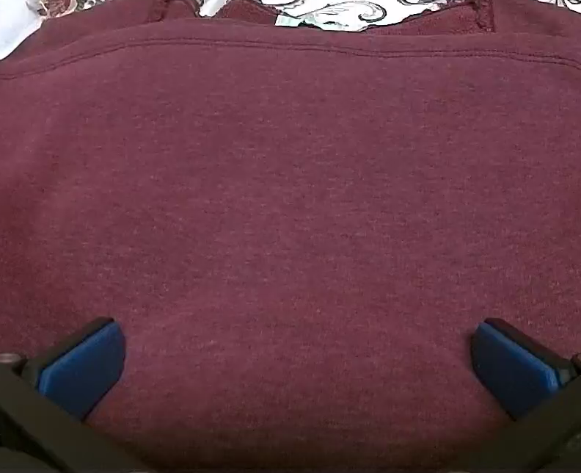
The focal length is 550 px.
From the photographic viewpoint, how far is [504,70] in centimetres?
23.7

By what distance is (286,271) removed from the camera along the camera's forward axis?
0.586 ft

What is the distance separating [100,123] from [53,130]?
0.024 m

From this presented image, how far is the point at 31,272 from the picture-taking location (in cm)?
18.1

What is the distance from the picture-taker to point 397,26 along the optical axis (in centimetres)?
28.7

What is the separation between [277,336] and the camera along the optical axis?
15.8 cm

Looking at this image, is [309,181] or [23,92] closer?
[309,181]

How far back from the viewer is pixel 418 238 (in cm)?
18.6

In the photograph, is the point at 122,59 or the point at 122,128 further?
the point at 122,59

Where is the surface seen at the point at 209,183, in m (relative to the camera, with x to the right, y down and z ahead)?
(-0.031, -0.020, 0.207)

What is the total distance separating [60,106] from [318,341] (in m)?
0.180

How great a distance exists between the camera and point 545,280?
0.545ft

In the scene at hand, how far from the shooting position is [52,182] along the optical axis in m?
0.211

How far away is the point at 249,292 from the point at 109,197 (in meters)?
0.073

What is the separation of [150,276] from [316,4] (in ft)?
0.860

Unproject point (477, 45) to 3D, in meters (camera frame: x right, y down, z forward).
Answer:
(0.095, -0.095, 0.251)

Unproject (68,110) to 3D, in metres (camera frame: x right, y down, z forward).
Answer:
(-0.109, -0.060, 0.245)

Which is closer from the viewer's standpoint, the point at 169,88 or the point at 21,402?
the point at 21,402

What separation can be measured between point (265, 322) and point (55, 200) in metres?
0.104

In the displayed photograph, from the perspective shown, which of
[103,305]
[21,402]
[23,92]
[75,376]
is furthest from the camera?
[23,92]

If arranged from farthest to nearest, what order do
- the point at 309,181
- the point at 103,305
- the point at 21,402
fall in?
the point at 309,181
the point at 103,305
the point at 21,402

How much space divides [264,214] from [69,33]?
206mm

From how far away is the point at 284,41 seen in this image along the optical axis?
10.74 inches
